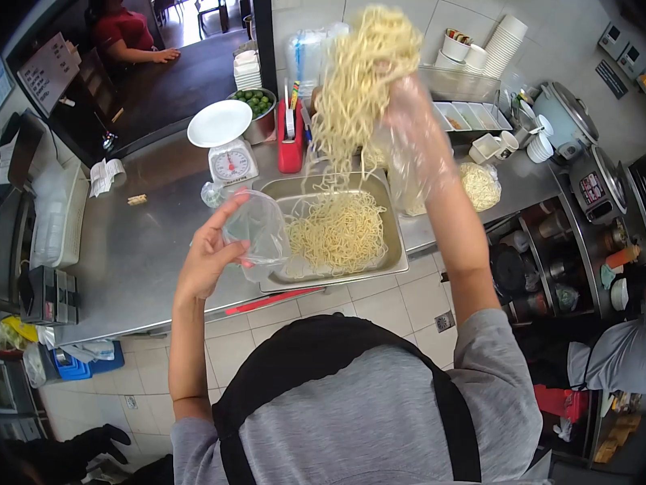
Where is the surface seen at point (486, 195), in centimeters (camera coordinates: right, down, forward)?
(46.8, -13.7, 59.2)

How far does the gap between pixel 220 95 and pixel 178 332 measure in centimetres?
73.6

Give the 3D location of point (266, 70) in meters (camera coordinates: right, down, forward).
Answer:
(-0.169, -0.504, 0.588)

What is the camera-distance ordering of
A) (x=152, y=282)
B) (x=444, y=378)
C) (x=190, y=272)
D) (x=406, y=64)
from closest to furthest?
1. (x=406, y=64)
2. (x=444, y=378)
3. (x=190, y=272)
4. (x=152, y=282)

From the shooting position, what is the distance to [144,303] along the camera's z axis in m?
0.523

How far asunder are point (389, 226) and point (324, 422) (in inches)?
18.83

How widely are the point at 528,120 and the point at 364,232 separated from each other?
3.178 feet

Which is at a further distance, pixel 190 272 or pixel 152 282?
pixel 152 282

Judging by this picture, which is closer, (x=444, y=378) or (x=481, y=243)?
(x=444, y=378)

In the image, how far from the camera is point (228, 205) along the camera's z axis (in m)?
0.298

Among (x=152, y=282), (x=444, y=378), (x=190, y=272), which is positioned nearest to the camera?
(x=444, y=378)

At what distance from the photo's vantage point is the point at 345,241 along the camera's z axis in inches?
21.38

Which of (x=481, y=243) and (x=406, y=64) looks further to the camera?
(x=481, y=243)

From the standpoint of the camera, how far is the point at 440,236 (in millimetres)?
296

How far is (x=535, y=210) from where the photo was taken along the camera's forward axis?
3.240 ft

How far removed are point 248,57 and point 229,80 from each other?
0.392 feet

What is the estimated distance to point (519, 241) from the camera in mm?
1139

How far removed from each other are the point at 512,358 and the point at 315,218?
493 mm

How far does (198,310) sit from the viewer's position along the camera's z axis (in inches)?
11.47

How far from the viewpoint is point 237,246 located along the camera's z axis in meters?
0.285

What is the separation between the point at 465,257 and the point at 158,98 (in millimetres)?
1050

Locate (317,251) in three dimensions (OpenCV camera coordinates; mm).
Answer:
(-12, 20, 562)

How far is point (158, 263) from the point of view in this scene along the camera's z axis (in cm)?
54.7
